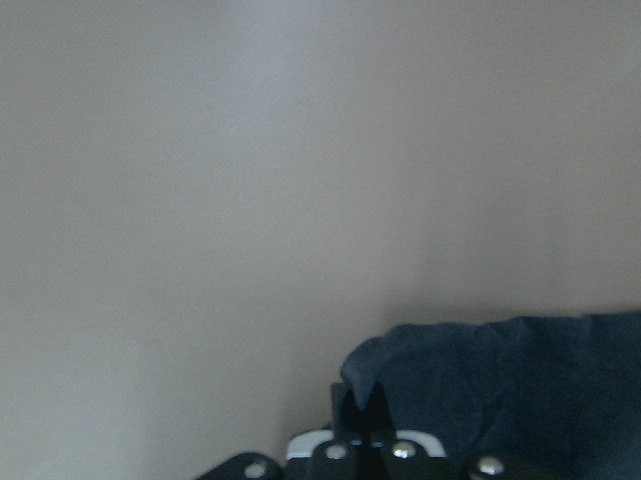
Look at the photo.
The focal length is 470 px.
[INFO] farther object (the surface at (517,102) | the surface at (3,196)): the surface at (517,102)
[INFO] closer to viewer the surface at (456,31) vs the surface at (89,465): the surface at (89,465)
[INFO] the surface at (72,370) camera depth: 20.6 centimetres
[INFO] farther target (the surface at (141,172), the surface at (372,464)): the surface at (141,172)
[INFO] distance from the surface at (372,464) to the surface at (72,370): 15.5 centimetres
